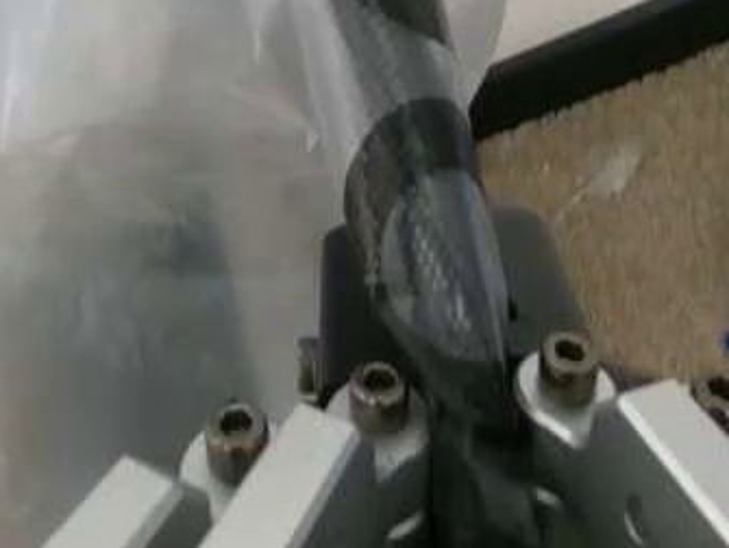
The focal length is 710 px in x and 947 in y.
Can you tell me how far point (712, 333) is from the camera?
0.441 m

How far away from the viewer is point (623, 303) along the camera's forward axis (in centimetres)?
46.6

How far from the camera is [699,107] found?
1.659 ft

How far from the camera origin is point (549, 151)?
0.530 metres

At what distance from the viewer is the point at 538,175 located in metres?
0.525

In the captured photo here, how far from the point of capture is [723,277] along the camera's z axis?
45.3 centimetres

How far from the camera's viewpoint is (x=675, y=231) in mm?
475

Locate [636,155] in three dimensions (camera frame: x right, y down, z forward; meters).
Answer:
(0.195, -0.064, 0.507)

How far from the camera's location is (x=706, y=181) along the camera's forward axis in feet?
1.580

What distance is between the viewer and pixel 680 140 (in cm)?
50.0

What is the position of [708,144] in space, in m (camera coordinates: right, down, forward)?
(0.239, -0.068, 0.493)
